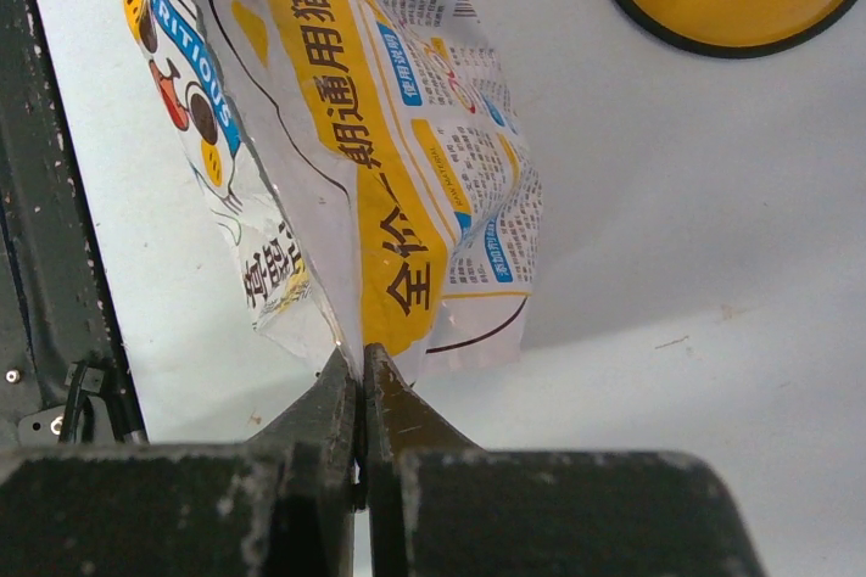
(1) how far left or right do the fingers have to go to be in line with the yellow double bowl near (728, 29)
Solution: 0.268 m right
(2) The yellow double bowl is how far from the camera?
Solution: 0.378 m
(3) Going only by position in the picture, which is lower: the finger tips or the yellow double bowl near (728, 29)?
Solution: the finger tips
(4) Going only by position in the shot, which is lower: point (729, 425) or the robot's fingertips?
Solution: point (729, 425)
